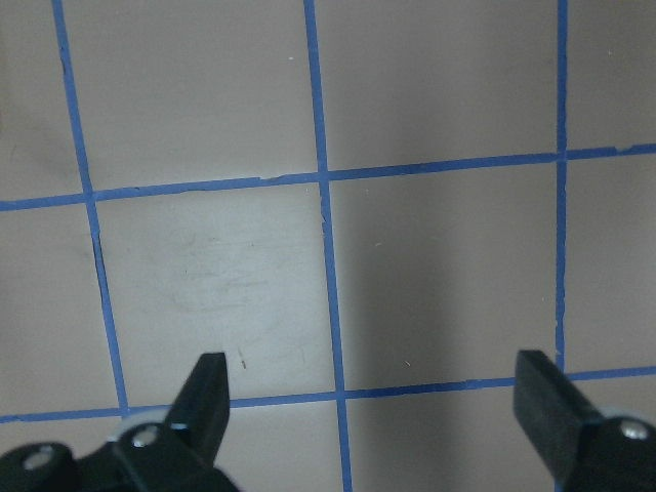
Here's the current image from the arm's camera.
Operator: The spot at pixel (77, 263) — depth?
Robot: Roughly 498 millimeters.
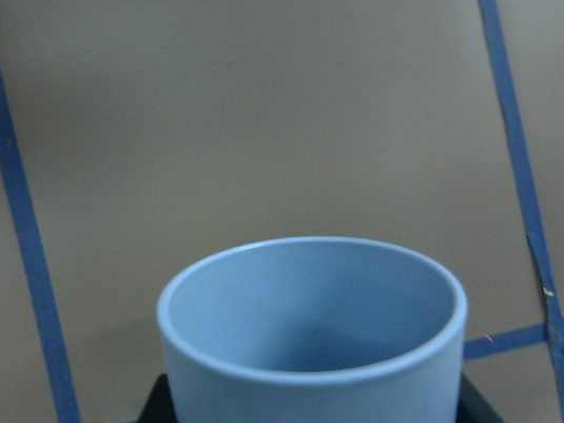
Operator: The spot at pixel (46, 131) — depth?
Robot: Roughly 218 millimeters.
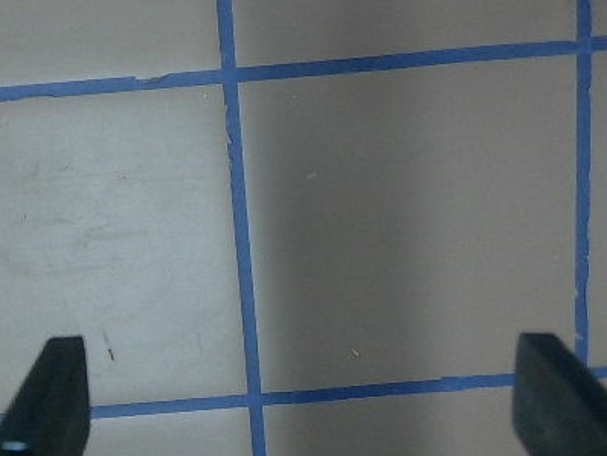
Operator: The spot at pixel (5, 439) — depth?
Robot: Roughly 108 millimeters.
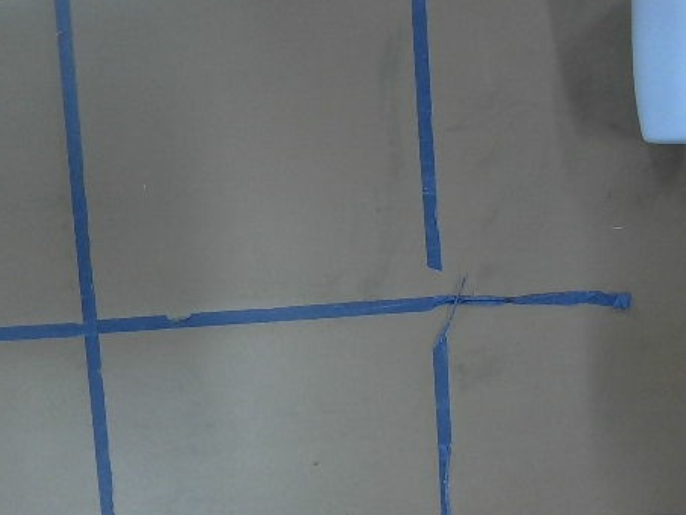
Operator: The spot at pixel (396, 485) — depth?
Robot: Roughly 495 millimeters.
